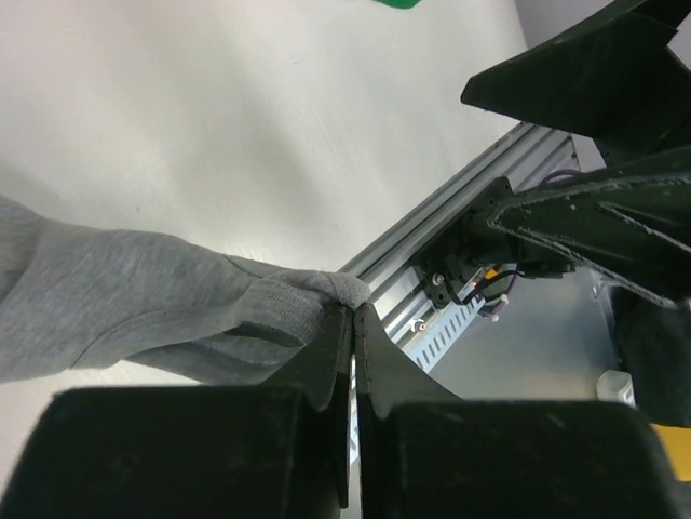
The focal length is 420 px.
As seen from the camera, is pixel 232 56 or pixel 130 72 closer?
pixel 130 72

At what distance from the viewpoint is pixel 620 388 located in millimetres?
700

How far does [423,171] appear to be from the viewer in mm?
454

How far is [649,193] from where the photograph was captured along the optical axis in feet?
0.459

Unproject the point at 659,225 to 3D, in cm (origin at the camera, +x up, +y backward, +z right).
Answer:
(1.3, -15.0, 11.1)

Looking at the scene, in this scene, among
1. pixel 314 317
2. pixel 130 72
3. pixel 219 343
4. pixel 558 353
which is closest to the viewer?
pixel 314 317

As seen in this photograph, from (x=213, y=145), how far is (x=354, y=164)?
0.441 ft

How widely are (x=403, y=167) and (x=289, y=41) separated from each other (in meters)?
0.160

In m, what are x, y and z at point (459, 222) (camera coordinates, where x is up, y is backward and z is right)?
(0.043, -0.475, 0.122)

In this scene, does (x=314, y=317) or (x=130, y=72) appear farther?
(x=130, y=72)

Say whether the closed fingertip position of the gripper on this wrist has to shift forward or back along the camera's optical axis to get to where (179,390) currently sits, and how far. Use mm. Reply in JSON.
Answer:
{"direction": "back", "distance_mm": 115}

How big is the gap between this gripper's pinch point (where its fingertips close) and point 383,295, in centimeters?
26.9

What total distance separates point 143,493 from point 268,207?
0.317 metres

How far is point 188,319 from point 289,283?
5.9 cm

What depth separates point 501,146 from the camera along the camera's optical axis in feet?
1.804

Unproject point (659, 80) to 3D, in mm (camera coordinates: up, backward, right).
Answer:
(85, -197, 145)

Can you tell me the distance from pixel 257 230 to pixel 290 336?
0.675 ft

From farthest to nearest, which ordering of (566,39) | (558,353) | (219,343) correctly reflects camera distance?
(558,353) → (566,39) → (219,343)

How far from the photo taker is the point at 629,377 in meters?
0.724

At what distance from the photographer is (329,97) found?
1.231 feet

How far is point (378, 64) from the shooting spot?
0.412 metres

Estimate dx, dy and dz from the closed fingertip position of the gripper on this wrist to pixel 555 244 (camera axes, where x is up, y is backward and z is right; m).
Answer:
(0.025, -0.014, 0.079)

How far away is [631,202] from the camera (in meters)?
0.145

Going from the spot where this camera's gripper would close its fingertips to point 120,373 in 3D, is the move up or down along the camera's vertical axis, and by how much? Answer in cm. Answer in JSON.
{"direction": "down", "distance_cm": 5.4}

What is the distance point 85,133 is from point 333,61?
0.704 feet

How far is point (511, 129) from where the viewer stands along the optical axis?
0.566 metres
